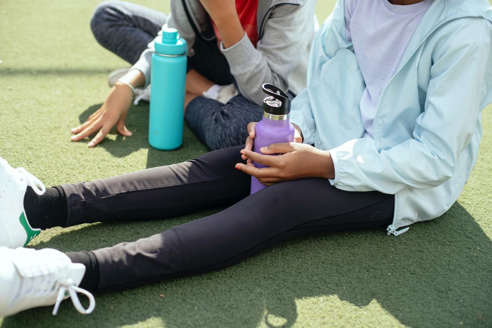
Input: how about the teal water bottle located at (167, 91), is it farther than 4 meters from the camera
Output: nope
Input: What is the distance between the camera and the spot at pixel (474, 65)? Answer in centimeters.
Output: 125.4
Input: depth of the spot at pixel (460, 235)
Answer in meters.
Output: 1.453
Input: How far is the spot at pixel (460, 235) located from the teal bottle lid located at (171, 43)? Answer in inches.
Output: 28.5
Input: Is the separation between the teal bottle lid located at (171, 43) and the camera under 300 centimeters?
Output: yep
